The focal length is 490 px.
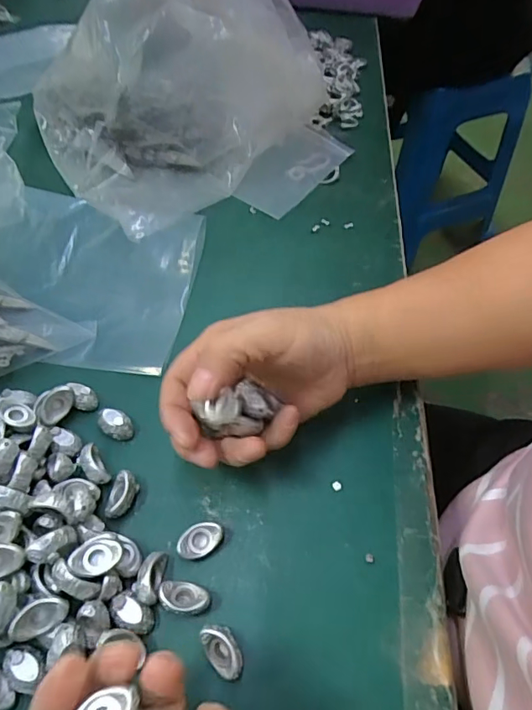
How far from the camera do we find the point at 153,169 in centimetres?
46.8

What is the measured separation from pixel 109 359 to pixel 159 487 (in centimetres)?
10.8

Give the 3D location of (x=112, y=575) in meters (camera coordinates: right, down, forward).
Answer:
(-0.080, 0.115, 0.260)

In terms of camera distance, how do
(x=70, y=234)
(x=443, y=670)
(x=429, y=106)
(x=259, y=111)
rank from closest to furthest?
(x=443, y=670)
(x=70, y=234)
(x=259, y=111)
(x=429, y=106)

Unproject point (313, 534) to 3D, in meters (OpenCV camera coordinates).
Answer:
(0.028, 0.105, 0.289)

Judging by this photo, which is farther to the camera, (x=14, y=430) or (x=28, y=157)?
(x=28, y=157)

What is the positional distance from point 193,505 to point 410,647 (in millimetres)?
142

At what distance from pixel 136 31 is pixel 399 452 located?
0.397 metres

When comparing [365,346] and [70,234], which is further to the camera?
[70,234]

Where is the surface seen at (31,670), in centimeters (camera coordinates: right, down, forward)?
(-11.4, 15.4, 24.5)

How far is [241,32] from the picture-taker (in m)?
0.365

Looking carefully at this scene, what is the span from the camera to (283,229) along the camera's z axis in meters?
0.433

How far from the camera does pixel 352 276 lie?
0.400m

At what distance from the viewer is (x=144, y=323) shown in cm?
37.6

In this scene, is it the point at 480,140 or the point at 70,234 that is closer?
the point at 70,234

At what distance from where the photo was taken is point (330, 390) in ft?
0.951

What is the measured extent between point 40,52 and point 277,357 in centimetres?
55.3

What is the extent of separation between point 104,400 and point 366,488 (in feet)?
0.600

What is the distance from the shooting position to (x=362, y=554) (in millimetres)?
282

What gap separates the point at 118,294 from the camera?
385mm

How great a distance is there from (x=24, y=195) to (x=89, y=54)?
0.128 metres

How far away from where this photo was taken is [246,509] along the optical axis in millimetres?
298

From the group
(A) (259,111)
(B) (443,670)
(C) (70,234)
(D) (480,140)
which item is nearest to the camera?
(B) (443,670)
